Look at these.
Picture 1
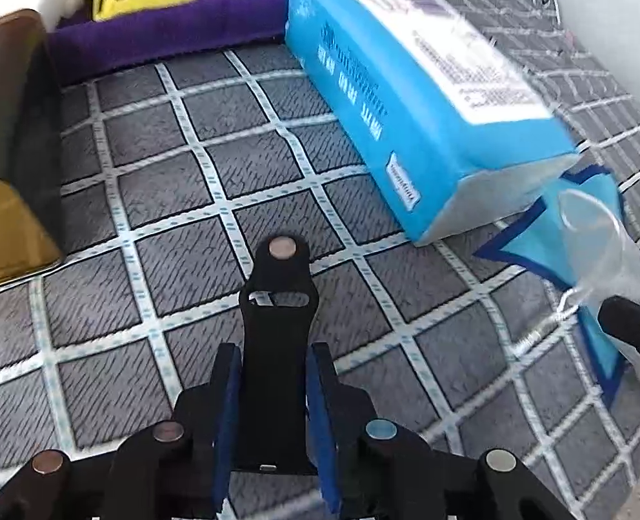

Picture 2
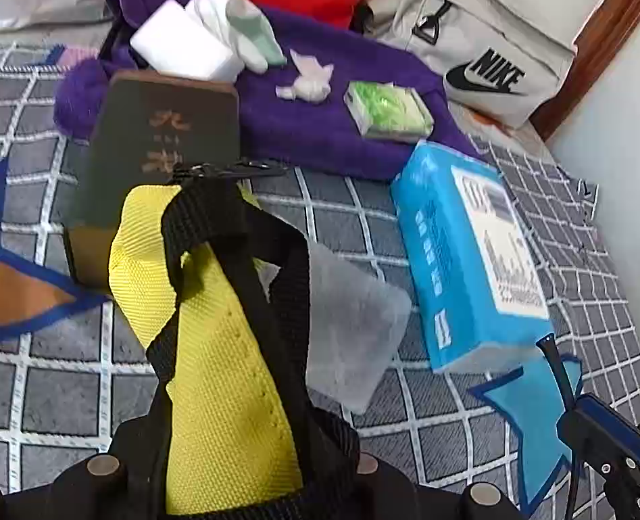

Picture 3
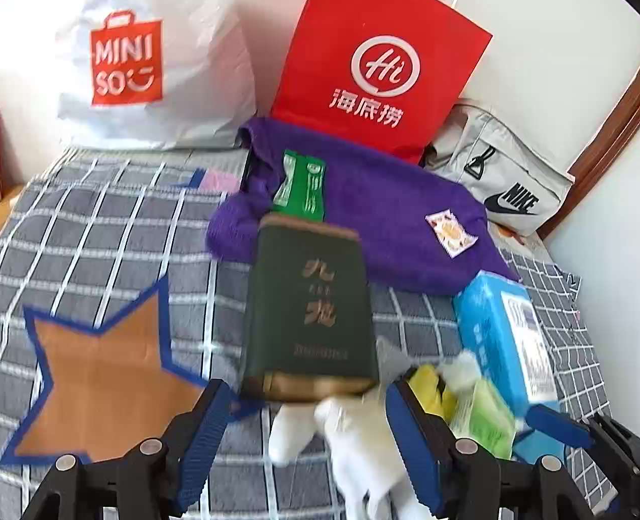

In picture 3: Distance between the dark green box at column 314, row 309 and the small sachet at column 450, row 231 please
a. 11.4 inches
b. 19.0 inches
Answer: a. 11.4 inches
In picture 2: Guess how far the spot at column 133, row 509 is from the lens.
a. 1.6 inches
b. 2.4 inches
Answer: b. 2.4 inches
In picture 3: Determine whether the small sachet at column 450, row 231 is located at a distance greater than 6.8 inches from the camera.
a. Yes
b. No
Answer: a. Yes
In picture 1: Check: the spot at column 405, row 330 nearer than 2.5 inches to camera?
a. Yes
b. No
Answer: b. No
